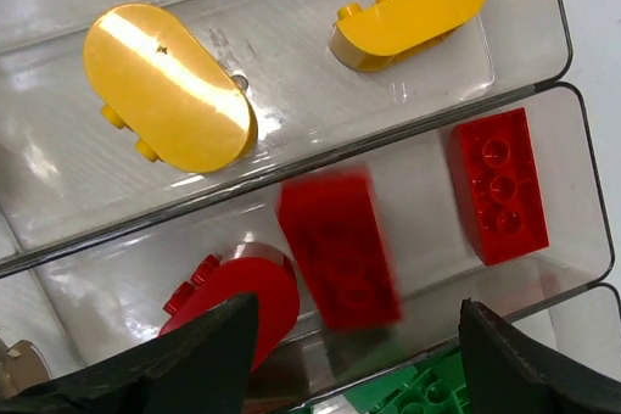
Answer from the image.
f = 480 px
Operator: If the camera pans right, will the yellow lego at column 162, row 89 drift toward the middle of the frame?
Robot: no
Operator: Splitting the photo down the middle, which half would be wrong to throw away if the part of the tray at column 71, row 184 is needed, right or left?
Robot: left
